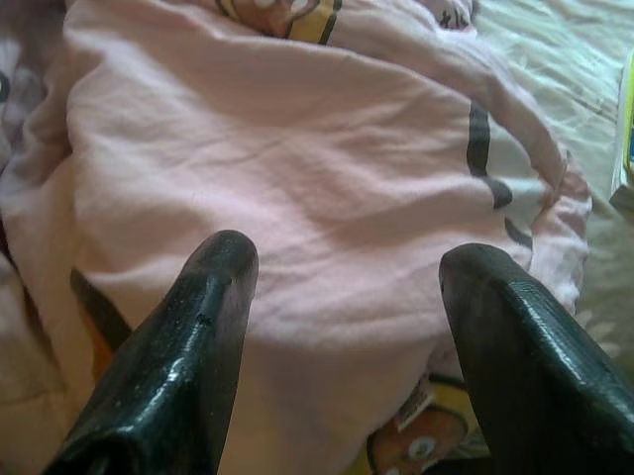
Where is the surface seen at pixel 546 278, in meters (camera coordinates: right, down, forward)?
(0.100, 0.018, 0.174)

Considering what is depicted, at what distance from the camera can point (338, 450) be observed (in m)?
0.15

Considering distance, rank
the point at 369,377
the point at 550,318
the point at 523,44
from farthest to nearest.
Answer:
the point at 523,44 > the point at 369,377 > the point at 550,318

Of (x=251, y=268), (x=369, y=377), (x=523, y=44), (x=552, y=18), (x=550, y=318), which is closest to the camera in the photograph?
(x=550, y=318)

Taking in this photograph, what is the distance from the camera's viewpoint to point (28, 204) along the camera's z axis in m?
0.19

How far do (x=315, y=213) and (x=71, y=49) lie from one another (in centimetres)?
14.4

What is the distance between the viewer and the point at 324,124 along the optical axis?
18.2 cm

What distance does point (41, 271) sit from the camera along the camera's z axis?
180 mm

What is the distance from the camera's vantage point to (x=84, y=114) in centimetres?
17.3

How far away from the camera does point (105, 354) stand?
0.15m

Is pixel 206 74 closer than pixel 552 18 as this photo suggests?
Yes

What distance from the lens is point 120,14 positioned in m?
0.20

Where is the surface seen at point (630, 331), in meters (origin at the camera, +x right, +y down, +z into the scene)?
(0.185, 0.056, 0.234)

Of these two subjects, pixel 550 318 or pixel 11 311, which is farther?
pixel 11 311

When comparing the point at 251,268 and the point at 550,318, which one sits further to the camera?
the point at 251,268

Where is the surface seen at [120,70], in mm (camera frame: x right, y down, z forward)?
(-92, -77, 185)

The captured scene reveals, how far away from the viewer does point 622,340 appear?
23.4 cm

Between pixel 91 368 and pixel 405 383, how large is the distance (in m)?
0.13

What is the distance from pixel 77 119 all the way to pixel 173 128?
0.134ft

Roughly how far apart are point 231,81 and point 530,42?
1.064 feet

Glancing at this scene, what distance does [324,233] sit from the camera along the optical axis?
0.16m

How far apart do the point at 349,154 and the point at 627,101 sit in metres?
0.28

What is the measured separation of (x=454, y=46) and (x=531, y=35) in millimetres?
258
